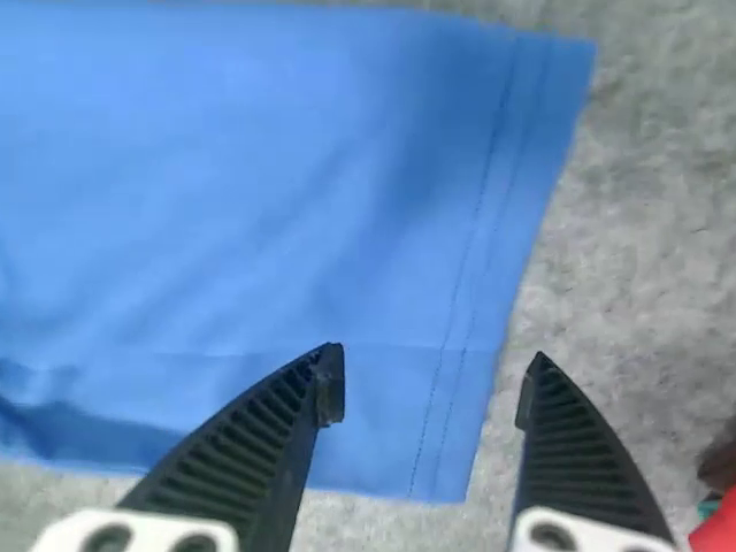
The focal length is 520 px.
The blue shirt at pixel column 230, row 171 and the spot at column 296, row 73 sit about 3 centimetres from each other.
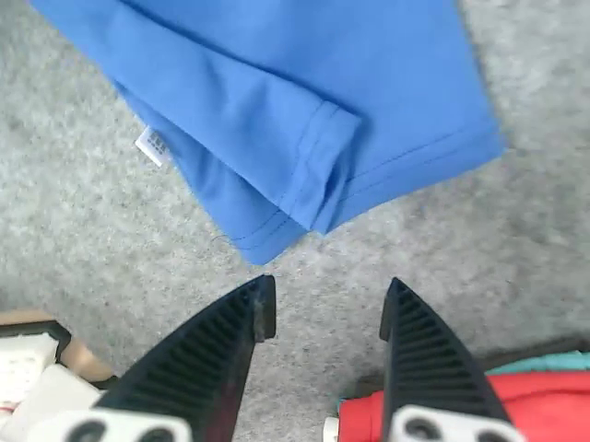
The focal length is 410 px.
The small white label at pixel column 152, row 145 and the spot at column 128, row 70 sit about 3 centimetres from each other.
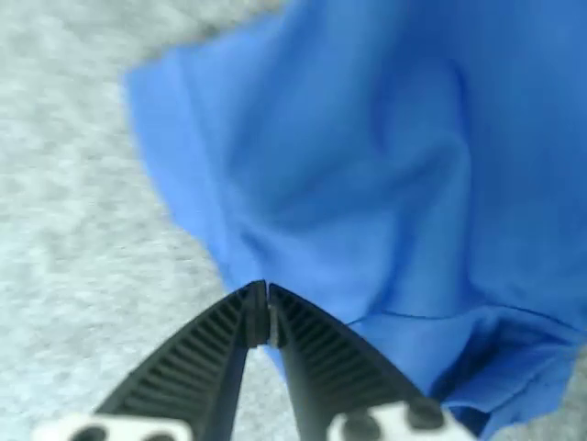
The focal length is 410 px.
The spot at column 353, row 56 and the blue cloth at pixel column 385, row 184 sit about 5 centimetres from each other.
